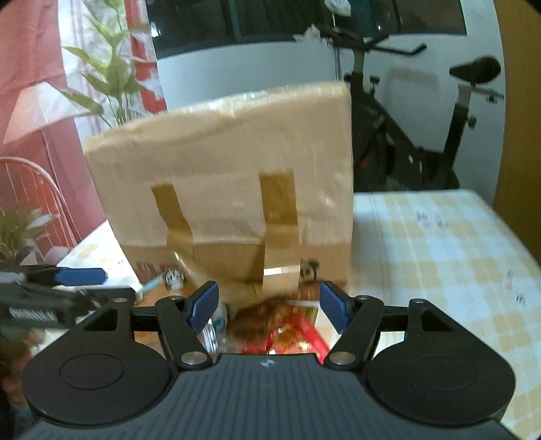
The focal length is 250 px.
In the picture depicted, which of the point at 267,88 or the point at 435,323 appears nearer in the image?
the point at 435,323

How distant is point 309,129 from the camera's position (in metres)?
0.17

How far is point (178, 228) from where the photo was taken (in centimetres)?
24.8

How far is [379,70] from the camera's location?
3.855 ft

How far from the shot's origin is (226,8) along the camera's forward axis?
107.5 centimetres

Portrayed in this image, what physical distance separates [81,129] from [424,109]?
58.43 inches

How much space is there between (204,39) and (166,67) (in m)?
0.37

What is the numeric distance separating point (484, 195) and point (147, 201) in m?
1.39

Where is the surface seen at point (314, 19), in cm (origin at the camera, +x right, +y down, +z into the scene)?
(33.1, -143.3, 131.8)

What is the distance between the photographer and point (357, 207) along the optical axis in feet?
1.42

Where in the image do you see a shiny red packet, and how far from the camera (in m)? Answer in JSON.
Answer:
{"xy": [287, 333], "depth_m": 0.222}

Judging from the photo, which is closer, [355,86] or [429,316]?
[429,316]

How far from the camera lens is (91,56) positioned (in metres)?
0.47

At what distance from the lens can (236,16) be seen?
43.57 inches

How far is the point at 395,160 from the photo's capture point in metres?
1.14

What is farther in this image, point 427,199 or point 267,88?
point 267,88

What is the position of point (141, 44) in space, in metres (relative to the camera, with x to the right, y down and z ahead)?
(-0.436, -0.619, 0.628)

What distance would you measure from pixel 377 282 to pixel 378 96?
140.2 centimetres
